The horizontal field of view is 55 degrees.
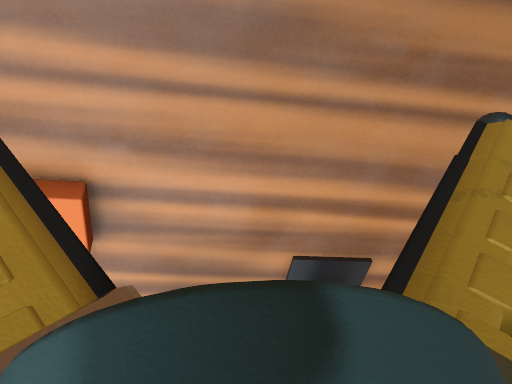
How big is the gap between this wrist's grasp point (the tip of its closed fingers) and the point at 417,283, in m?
0.059

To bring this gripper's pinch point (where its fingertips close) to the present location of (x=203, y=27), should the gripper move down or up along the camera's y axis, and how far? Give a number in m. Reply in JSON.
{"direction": "up", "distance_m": 0.092}

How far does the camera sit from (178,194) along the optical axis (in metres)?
0.408

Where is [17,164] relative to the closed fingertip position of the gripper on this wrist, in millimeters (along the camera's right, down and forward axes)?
(-33, 7, -36)

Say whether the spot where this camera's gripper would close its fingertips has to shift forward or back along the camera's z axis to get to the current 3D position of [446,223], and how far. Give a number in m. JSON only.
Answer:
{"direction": "back", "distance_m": 0.032}

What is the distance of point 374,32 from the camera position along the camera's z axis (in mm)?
322

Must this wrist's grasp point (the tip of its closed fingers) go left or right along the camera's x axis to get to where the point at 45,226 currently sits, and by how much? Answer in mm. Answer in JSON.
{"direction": "left", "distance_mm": 25}

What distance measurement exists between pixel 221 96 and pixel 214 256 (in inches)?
7.00

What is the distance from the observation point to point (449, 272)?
0.247 feet

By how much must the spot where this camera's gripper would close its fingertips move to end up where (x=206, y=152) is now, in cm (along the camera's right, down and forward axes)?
(-3.2, -1.9, 26.2)

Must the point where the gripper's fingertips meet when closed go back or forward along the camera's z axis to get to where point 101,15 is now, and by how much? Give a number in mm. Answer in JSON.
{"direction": "forward", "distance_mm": 181}

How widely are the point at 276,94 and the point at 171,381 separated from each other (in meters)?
0.320

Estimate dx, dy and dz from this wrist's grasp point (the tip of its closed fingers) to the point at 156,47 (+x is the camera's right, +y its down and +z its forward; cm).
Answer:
(-5.8, -8.2, 19.9)

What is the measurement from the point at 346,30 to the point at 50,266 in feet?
0.955

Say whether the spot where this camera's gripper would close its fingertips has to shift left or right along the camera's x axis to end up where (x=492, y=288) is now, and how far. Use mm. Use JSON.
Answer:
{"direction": "right", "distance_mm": 42}

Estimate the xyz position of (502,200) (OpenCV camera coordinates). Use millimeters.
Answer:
(45, 2, 90)

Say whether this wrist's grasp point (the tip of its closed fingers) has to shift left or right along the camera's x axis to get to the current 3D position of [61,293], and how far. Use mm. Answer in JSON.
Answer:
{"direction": "left", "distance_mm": 19}

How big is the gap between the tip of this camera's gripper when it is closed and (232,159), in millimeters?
270

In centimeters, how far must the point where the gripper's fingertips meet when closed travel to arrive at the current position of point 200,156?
26.7

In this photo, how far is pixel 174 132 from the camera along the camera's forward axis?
36.4cm
